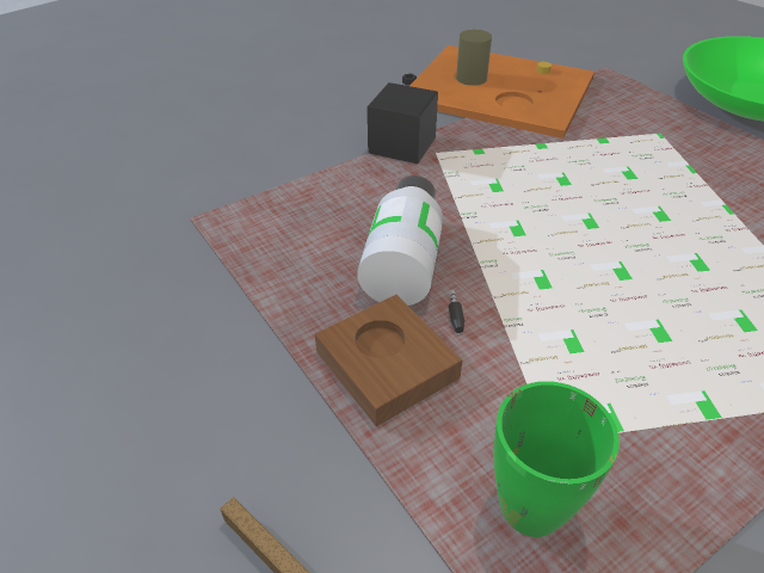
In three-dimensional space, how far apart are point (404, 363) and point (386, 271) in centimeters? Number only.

6.6

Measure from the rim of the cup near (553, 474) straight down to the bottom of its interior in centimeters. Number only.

6.6

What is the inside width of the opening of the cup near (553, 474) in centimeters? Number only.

4.7

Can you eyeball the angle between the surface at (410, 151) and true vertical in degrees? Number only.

0

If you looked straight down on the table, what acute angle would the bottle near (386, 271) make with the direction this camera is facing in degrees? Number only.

11

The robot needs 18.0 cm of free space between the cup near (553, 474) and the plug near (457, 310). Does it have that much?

no

